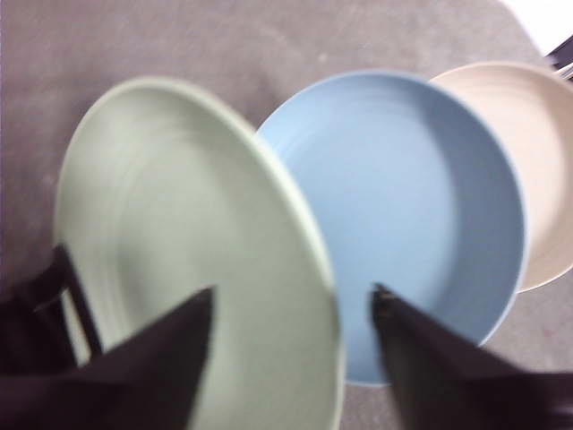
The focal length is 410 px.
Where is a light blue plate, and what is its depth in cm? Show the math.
Pixel: (405, 178)
Edge pixels: (326, 241), (513, 174)
Size in the image = √((513 - 326)² + (241 - 174)²) = 199 px
True size ≈ 12.6 cm
Distance = focal length × true size / size in the image = 410 × 12.6 / 199 = 26.0 cm
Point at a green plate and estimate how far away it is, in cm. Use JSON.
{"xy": [175, 205], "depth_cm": 19.4}
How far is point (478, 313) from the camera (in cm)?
23.0
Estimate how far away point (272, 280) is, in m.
0.16
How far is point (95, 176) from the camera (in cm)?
21.0
